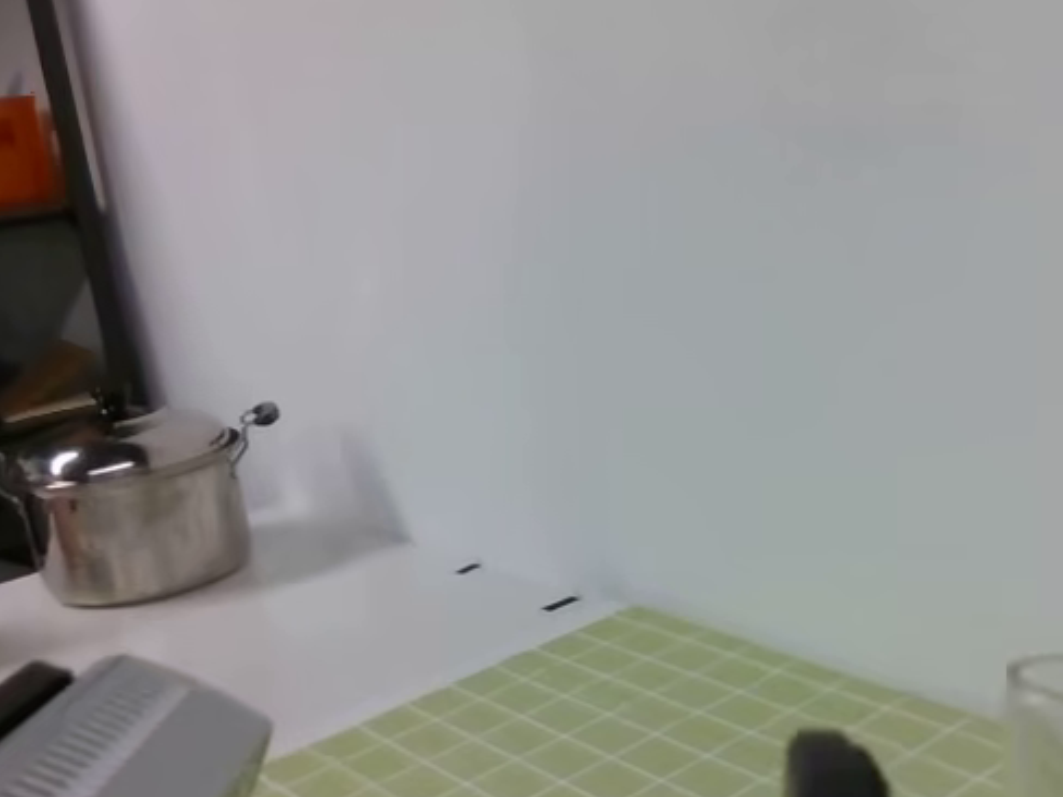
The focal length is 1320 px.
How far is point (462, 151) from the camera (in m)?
1.105
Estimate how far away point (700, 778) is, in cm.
80.9
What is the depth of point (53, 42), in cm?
167.3
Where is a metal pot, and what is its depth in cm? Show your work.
Position in the image: (131, 506)
Edge pixels: (125, 421), (155, 597)
Size in pixels = sqrt((155 - 125)^2 + (597 - 421)^2) = 179 px
Real size ≈ 18.2 cm
Distance = focal length * real size / size in pixels = 1320 * 18.2 / 179 = 134.2 cm
